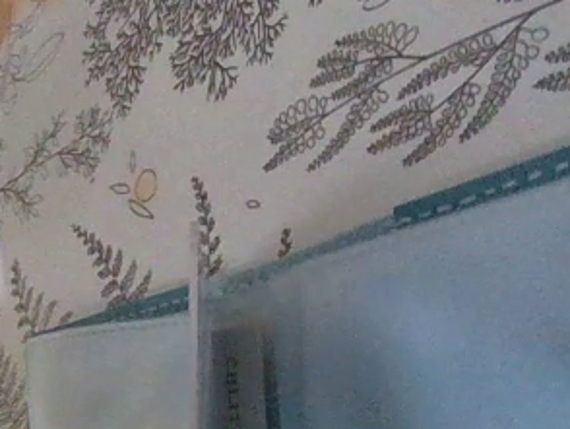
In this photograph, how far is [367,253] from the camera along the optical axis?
12.0cm

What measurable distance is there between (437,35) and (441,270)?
3.6 cm

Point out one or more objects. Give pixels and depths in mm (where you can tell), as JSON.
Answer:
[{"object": "opened card holder", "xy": [491, 369], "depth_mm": 102}, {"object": "single card", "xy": [196, 389]}]

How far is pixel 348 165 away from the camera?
0.126 metres

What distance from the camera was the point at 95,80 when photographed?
18.5cm

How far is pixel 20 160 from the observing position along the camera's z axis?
20.4 cm

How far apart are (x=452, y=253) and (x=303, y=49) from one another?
4.9cm

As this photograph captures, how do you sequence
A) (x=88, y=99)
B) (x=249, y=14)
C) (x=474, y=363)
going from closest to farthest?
(x=474, y=363)
(x=249, y=14)
(x=88, y=99)

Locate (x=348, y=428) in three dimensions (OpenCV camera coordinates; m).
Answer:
(0.010, 0.033, 0.115)

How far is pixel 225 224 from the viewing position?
143mm

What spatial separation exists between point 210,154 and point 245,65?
18 mm

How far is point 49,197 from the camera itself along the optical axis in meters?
0.190

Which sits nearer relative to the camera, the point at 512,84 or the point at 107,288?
the point at 512,84

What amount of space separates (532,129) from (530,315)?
0.025 m

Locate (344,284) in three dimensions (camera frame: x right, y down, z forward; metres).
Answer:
(0.009, 0.011, 0.122)

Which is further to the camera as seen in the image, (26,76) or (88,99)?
(26,76)

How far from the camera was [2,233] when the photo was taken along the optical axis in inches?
7.98

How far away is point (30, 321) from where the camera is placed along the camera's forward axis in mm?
184
